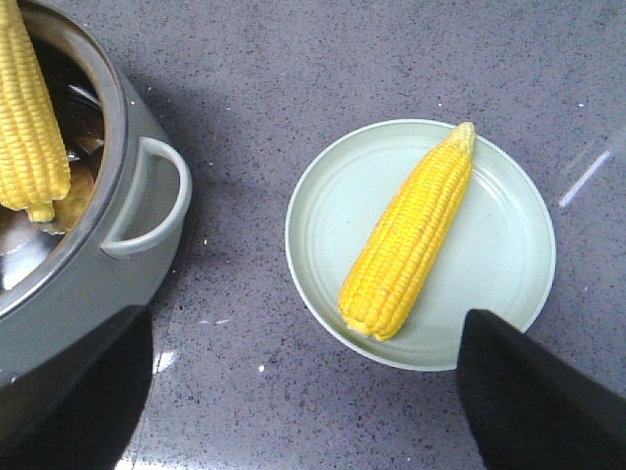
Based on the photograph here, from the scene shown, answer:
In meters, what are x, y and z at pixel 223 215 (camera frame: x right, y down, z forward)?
(-0.075, -0.016, 0.419)

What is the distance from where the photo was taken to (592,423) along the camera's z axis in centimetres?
7.4

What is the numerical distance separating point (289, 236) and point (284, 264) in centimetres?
3.2

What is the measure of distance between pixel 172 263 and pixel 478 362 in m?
0.331

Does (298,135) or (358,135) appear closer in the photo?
(358,135)

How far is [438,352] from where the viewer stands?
1.164ft

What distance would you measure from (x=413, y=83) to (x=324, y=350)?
0.255 meters

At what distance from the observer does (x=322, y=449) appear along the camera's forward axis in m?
0.354

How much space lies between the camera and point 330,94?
0.458 meters

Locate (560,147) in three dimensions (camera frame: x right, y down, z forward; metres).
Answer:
(0.213, -0.075, 0.431)

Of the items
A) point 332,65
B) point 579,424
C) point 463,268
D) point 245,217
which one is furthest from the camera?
point 332,65

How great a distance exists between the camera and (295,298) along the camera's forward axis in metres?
0.392

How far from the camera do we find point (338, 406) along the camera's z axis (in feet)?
1.192

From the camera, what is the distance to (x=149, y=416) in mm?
366

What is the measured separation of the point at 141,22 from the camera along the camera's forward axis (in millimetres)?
488

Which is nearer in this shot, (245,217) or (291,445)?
(291,445)

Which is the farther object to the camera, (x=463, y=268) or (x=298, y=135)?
(x=298, y=135)

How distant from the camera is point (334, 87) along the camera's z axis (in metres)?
0.461

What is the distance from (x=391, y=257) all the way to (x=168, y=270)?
0.593ft

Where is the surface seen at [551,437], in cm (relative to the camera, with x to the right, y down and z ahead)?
(3.9, 3.3, 8.3)

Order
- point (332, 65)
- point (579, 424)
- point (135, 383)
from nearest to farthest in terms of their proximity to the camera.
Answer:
point (579, 424), point (135, 383), point (332, 65)

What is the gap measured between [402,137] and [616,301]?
0.206 meters

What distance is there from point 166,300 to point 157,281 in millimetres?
41
